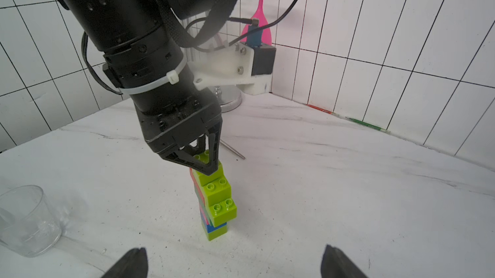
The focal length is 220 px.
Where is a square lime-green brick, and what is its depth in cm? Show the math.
Pixel: (221, 212)
Edge pixels: (209, 218), (236, 206)
Size in the image = √((236 - 209)² + (218 - 206)²) = 30 px
Physical size ≈ 3.4 cm
Depth = focal length · physical size / size in the image = 220 · 3.4 / 30 = 24.9 cm
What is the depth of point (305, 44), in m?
0.60
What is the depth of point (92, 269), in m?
0.31
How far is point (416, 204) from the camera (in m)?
0.38
